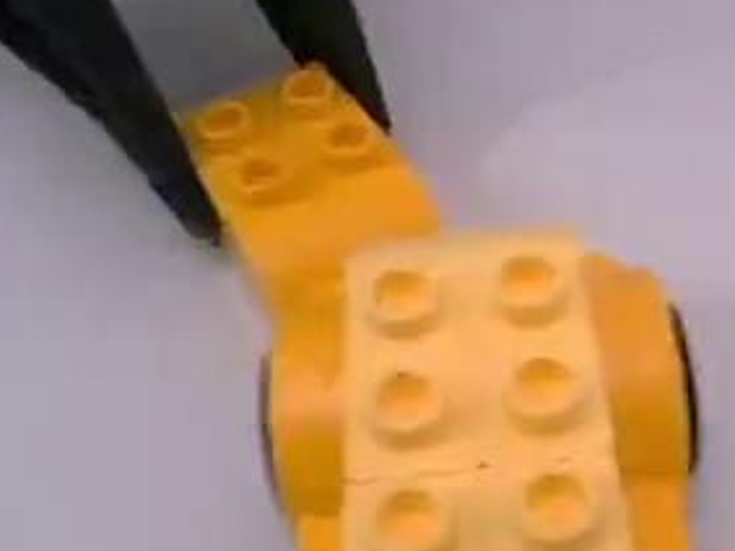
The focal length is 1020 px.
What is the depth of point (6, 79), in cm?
23.3
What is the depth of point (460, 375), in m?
0.127
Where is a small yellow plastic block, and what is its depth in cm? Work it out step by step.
Location: (310, 183)
Endpoints: (225, 219), (384, 137)
Apparent span = sqrt((384 - 225)**2 + (219 - 137)**2) = 179 px
True span ~ 3.1 cm
Distance = focal length * true span / apparent span = 1020 * 3.1 / 179 = 17.7 cm
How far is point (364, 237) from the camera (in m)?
0.172
